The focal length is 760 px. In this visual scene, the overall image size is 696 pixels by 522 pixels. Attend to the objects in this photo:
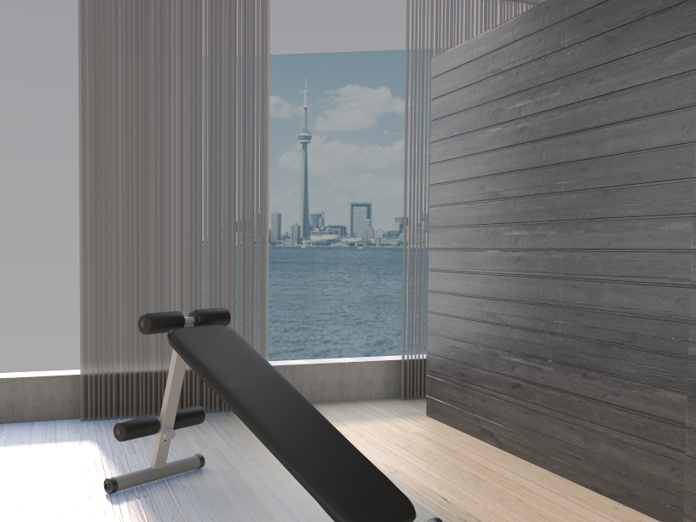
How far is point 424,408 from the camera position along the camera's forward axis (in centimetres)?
478

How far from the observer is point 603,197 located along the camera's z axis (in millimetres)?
3134

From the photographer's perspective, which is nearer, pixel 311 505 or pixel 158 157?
pixel 311 505

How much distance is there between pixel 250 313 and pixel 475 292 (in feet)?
4.63

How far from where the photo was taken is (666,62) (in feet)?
9.28

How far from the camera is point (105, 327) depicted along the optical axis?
433 centimetres

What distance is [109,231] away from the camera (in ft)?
14.2

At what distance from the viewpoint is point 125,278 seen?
4354 millimetres

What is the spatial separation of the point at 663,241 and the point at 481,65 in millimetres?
1585

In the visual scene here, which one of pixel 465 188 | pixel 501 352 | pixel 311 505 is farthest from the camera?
pixel 465 188

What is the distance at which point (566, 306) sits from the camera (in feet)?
11.0

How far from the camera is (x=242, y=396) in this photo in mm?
2716

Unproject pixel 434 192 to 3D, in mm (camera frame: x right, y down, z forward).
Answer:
(511, -406, 4488)

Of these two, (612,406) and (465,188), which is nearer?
(612,406)

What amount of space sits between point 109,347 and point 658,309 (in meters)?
2.95

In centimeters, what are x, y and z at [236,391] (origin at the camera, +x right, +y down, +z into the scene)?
(-41, 47, 273)

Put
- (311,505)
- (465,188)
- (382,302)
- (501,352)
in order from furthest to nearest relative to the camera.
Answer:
(382,302)
(465,188)
(501,352)
(311,505)

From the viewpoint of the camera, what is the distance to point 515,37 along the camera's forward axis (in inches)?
147

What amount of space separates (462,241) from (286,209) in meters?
30.6

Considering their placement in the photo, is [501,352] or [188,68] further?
[188,68]

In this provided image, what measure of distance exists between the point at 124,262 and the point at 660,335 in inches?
114

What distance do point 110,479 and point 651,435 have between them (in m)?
2.12

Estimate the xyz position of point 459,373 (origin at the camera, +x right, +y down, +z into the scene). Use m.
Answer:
(0.62, 0.63, 4.21)
